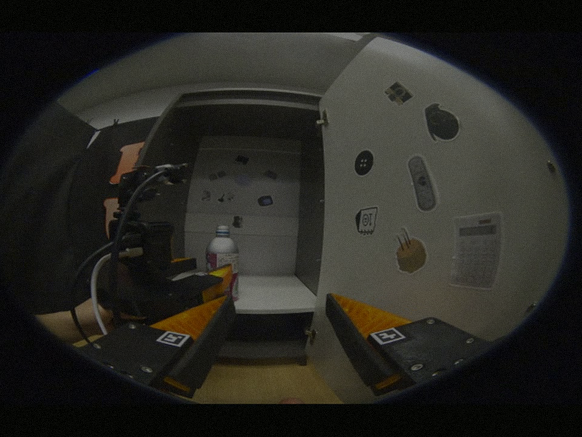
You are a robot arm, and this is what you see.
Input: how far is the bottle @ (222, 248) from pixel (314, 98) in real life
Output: Around 18.9 cm, point to point.
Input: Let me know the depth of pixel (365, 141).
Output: 9.5 cm or so.
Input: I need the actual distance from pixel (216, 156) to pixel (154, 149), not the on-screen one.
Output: About 11.8 cm apart.
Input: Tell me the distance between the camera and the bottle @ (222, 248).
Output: Close to 13.3 cm.
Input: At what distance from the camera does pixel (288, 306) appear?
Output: The depth is 14.2 cm.
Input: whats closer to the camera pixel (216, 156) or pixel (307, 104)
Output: Pretty sure it's pixel (307, 104).
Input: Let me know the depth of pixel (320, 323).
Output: I'd estimate 13.1 cm.
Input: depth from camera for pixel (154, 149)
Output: Somewhere near 12.2 cm.
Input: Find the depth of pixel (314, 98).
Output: Pixel (314, 98) sits about 16.7 cm away.
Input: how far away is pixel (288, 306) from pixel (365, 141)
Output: About 14.5 cm, straight-line.
